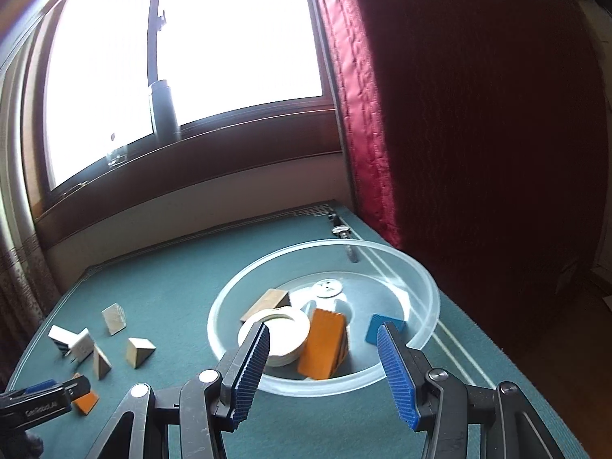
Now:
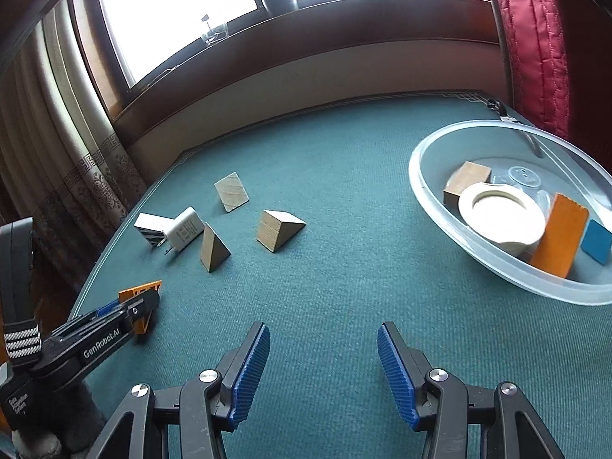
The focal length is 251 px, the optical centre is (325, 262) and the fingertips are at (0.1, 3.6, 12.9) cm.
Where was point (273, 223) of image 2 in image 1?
[133, 348]
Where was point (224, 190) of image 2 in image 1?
[108, 317]
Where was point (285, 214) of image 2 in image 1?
[144, 341]
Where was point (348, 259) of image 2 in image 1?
[175, 374]
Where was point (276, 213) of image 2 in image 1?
[137, 340]
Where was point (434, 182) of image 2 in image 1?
[235, 314]
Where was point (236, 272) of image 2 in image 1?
[114, 381]
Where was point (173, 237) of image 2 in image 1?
[75, 350]
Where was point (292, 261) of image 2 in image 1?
[145, 375]
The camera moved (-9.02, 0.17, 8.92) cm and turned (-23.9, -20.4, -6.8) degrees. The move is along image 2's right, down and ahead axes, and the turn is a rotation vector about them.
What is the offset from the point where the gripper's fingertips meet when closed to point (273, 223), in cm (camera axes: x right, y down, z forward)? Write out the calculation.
Same point in image 1: (133, 348)
Lens distortion: too large to triangulate
Estimated depth ≈ 20.5 cm
Right of the camera ≈ -4.4 cm
Down from the camera ≈ -3.3 cm
Offset = (right, down, depth) − fingertips = (-4.4, -3.3, 20.5) − (0.1, 3.6, 12.9) = (-4.5, -6.9, 7.6) cm
Between the fingers? no
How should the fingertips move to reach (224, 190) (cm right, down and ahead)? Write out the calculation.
Same point in image 1: (108, 317)
Lens distortion: too large to triangulate
Estimated depth ≈ 26.9 cm
Right of the camera ≈ -11.9 cm
Down from the camera ≈ -8.4 cm
Offset = (right, down, depth) − fingertips = (-11.9, -8.4, 26.9) − (0.1, 3.6, 12.9) = (-12.0, -12.0, 14.0) cm
Between the fingers? no
